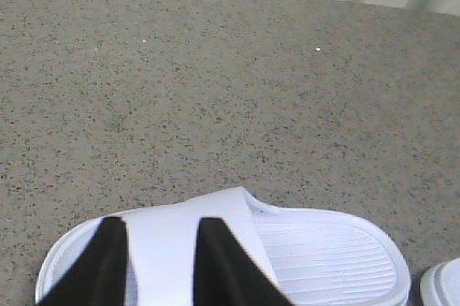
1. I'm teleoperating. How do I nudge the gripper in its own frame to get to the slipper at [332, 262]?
Right by 107 millimetres, then down by 137 millimetres, then forward by 178 millimetres.
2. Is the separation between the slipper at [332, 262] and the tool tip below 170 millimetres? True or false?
False.
